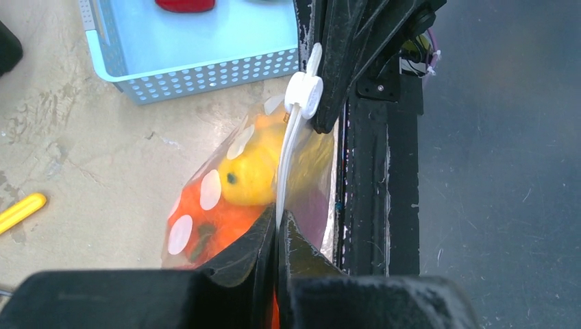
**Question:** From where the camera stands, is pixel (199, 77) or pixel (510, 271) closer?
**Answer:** Looking at pixel (199, 77) and pixel (510, 271), what sits nearer the lens is pixel (199, 77).

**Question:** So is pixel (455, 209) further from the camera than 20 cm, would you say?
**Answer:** Yes.

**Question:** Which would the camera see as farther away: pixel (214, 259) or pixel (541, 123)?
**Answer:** Of pixel (214, 259) and pixel (541, 123), the one sitting further away is pixel (541, 123).

